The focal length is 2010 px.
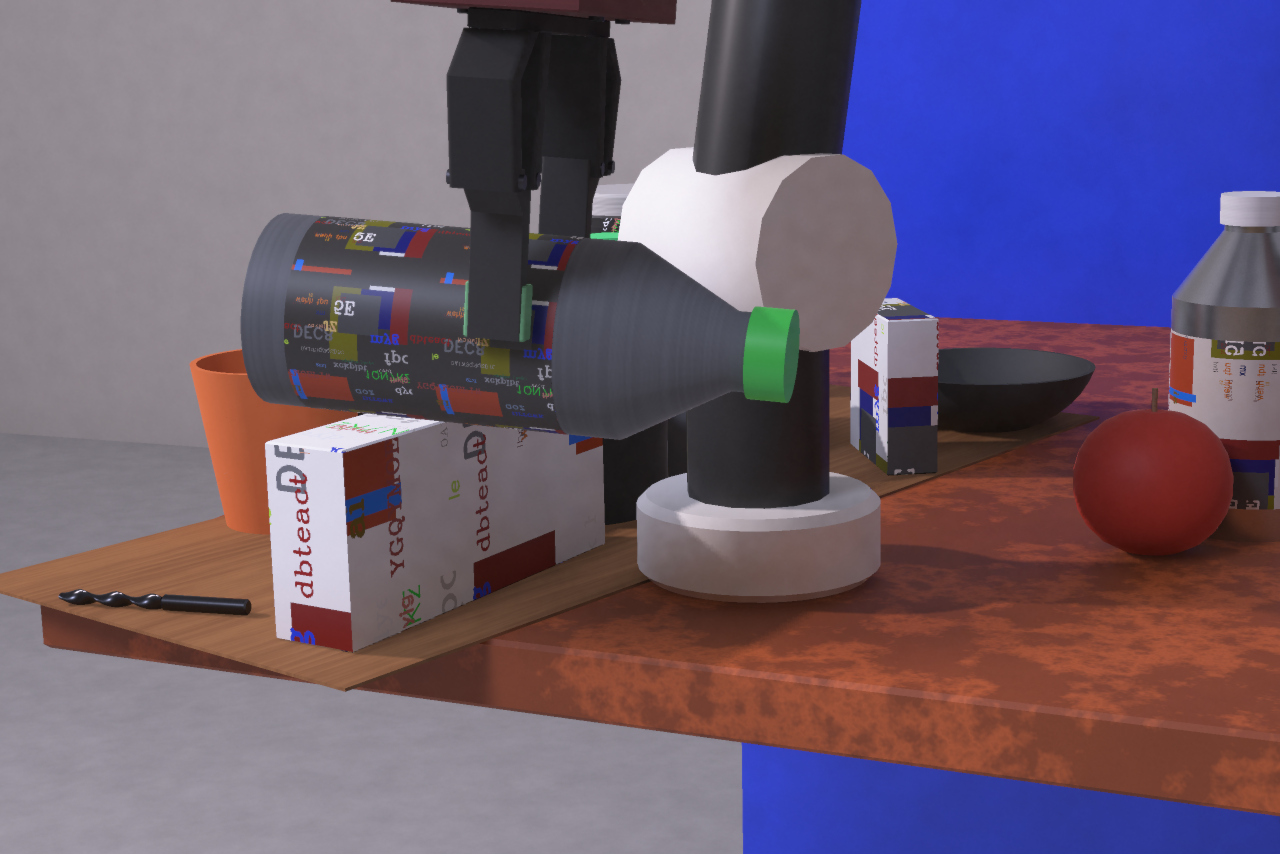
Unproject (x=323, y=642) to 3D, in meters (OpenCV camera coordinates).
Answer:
(-0.121, 0.083, 0.771)

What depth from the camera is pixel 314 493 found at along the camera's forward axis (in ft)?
2.491

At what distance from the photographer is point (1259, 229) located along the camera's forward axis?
89.2cm

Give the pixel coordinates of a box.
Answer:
(418, 520)

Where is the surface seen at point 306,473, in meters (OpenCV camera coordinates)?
(-0.126, 0.018, 0.760)

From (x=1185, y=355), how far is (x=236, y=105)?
3.873 m

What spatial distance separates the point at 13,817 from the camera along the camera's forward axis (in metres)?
2.560

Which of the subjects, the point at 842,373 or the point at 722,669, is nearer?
the point at 722,669

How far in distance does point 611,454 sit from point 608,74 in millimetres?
277

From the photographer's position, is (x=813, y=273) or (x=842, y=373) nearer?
(x=813, y=273)

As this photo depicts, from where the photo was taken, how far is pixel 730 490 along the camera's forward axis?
0.830 meters

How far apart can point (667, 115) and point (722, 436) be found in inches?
133.38

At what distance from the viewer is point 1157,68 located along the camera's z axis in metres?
1.459

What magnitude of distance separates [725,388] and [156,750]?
2.297m

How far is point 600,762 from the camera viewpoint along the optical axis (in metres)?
2.705

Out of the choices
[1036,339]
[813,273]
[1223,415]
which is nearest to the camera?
[813,273]

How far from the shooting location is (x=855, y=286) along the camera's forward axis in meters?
0.817

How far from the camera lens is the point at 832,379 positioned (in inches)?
51.66
